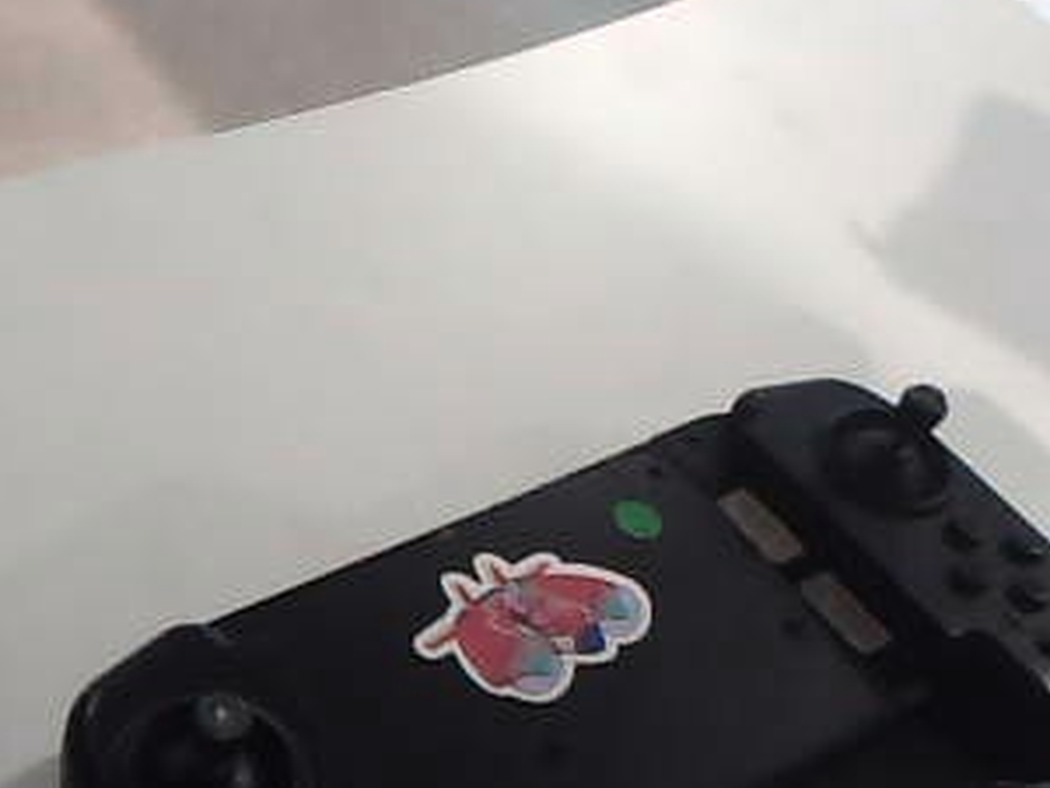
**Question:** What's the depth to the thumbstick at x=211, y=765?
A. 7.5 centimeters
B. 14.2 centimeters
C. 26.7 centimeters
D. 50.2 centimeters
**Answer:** C

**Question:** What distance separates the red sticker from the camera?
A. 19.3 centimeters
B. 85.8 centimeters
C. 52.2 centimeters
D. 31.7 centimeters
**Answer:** D

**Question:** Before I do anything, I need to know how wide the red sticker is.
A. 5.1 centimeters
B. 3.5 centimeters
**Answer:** B

